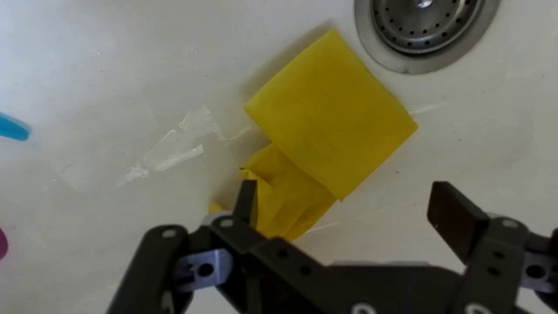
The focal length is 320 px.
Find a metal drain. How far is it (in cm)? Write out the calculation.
Location: (419, 34)
Opposite edges: (359, 36), (481, 36)
Span in the image = 481 - 359 = 122 px
True span ~ 9.6 cm
Depth = focal length * true span / span in the image = 320 * 9.6 / 122 = 25.2 cm
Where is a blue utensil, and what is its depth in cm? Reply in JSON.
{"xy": [12, 131], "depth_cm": 27.2}
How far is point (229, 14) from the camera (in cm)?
24.1
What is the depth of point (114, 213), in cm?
31.8
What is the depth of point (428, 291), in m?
0.086
